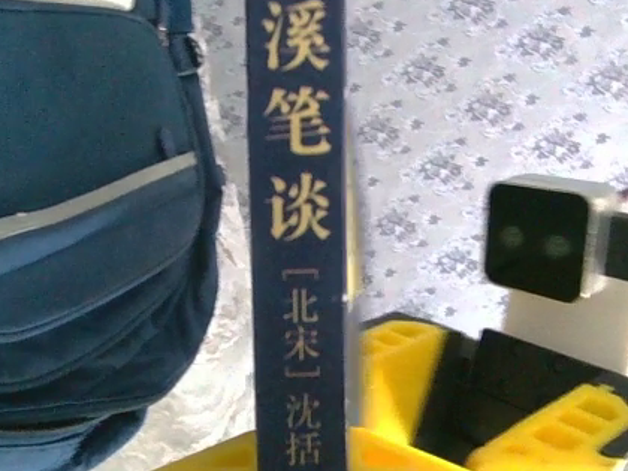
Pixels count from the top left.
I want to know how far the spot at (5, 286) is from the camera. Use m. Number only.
0.262
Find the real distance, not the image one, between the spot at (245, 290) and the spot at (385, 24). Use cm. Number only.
35.3
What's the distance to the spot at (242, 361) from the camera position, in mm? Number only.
632
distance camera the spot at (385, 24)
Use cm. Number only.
69.9
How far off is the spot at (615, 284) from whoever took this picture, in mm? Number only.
186
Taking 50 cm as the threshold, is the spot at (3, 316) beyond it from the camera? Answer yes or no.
no
